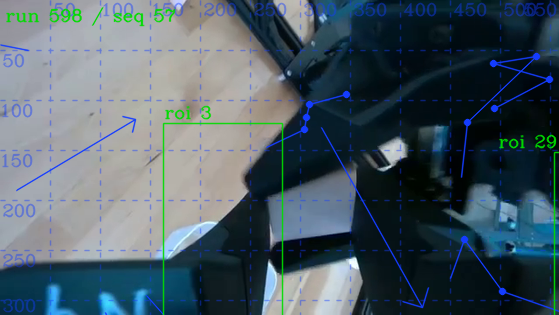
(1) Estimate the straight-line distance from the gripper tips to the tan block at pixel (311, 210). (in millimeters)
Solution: 13 millimeters.
